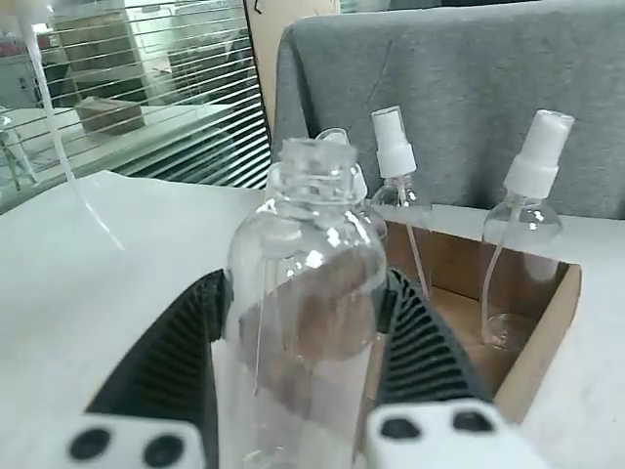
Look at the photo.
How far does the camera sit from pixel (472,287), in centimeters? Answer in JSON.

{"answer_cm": 32.9}

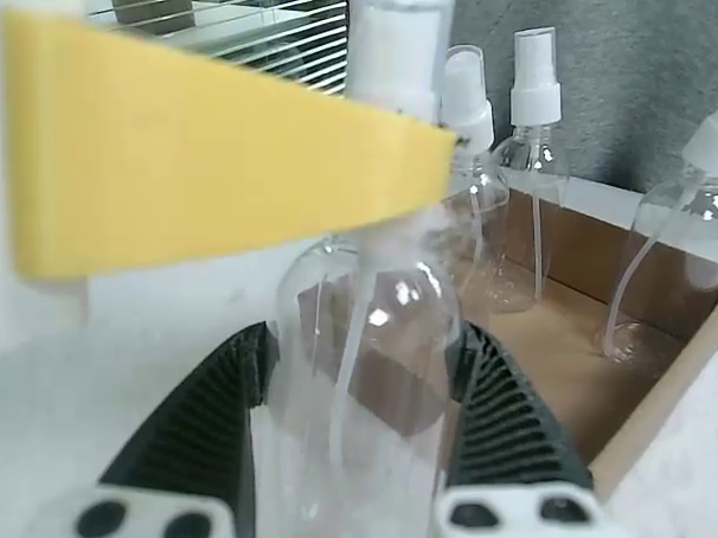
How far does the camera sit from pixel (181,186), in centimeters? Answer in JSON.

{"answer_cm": 6.0}

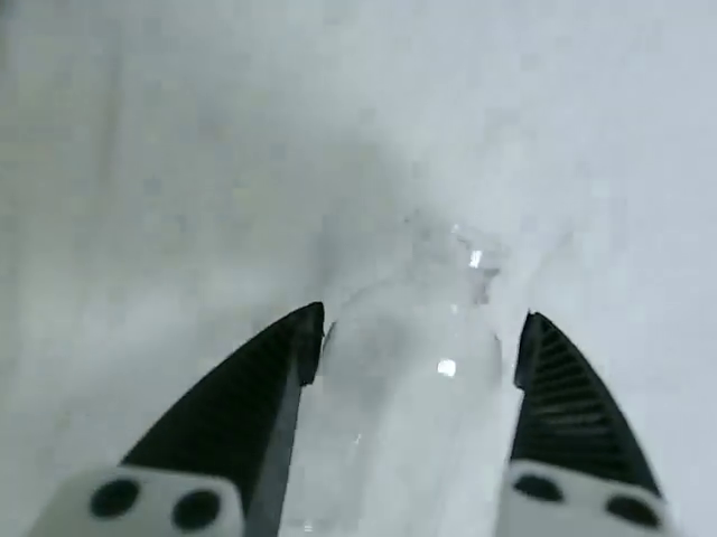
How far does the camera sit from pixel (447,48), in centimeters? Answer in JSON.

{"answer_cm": 15.8}

